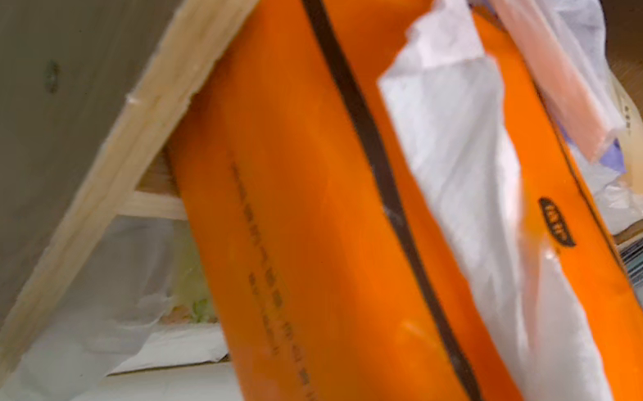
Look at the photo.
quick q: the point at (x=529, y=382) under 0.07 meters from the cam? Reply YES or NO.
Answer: NO
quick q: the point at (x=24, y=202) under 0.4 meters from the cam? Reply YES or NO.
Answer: YES
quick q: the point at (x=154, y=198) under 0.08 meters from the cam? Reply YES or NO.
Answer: NO
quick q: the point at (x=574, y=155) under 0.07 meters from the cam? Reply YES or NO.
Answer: NO
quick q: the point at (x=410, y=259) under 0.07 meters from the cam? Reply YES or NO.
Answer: NO
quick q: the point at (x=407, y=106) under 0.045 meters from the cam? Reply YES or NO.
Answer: NO
